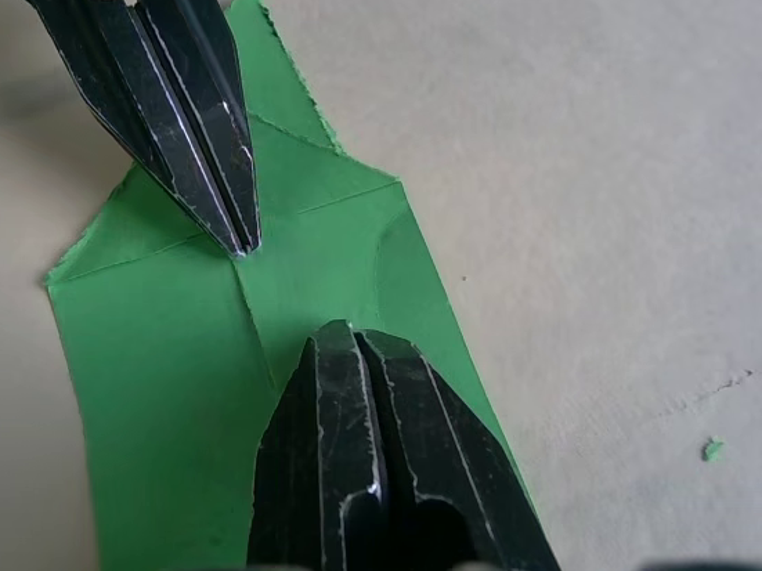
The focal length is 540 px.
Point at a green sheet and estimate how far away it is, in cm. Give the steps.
Position in the image: (183, 336)
Opposite edges: (67, 352), (407, 202)
Size in the image = sqrt((407 - 67)^2 + (352 - 202)^2) = 372 px
True size ≈ 7.6 cm
Depth = focal length * true size / size in the image = 540 * 7.6 / 372 = 11.0 cm
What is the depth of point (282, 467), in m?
0.063
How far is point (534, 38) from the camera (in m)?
0.135
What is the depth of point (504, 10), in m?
0.139
